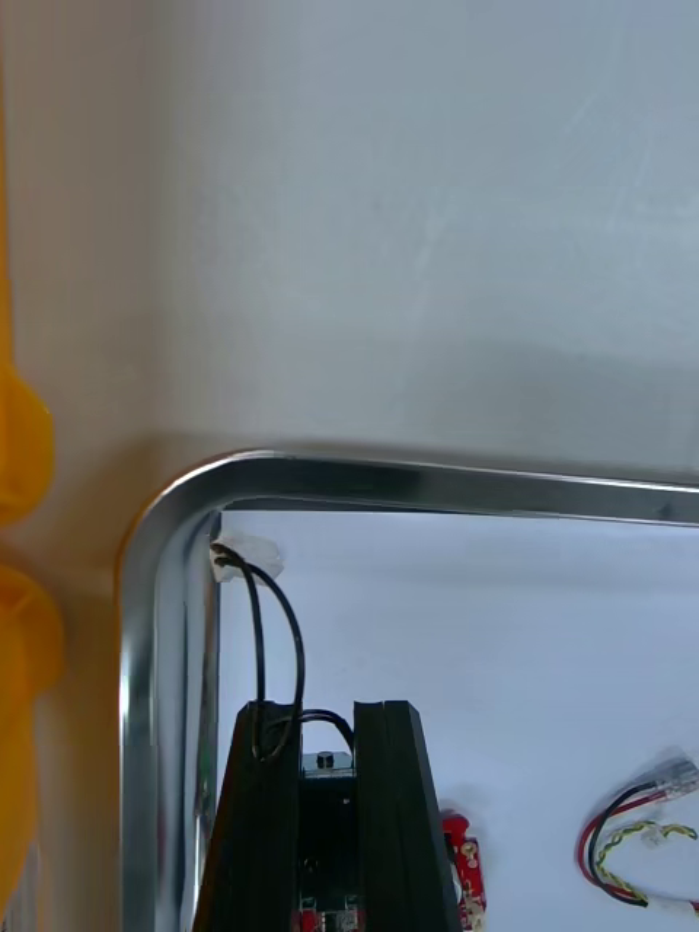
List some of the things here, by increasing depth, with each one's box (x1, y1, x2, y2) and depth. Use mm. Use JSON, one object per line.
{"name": "silver metal tray", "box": [116, 451, 699, 932], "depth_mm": 150}
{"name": "white paper sheet", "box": [218, 511, 699, 932], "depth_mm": 197}
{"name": "wire connector cable", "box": [577, 763, 699, 917], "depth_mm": 220}

